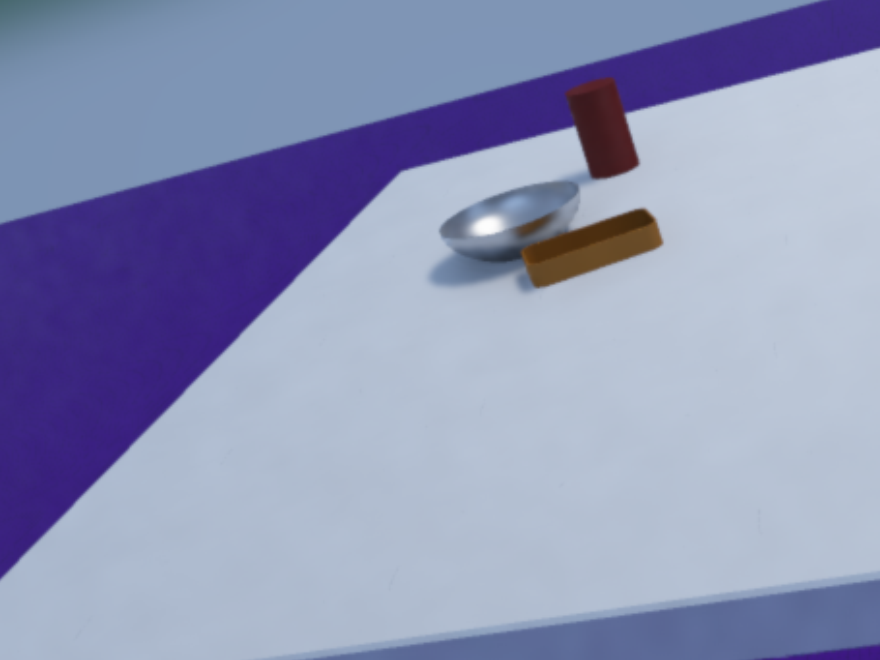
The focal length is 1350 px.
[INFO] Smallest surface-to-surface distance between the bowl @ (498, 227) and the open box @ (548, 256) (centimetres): 0.8
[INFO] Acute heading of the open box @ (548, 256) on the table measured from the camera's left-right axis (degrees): 4
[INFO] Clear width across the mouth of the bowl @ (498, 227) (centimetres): 10.3
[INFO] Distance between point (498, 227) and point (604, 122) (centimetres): 13.3
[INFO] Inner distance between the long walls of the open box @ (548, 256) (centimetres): 4.4
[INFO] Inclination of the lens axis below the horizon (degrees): 18
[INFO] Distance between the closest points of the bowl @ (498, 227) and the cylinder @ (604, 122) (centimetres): 8.7
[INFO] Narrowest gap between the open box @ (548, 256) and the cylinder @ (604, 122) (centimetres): 16.4
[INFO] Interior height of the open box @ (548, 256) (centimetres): 1.5
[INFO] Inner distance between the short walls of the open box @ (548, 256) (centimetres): 8.7
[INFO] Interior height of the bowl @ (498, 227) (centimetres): 2.3
